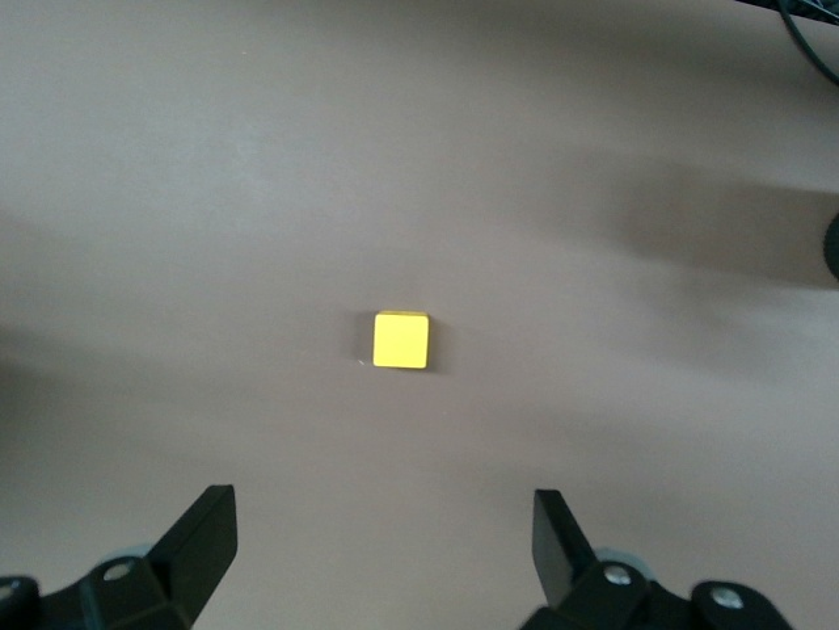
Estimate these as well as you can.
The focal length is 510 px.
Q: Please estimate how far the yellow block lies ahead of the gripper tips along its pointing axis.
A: 298 mm
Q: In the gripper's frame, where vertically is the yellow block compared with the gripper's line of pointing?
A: up 9 mm
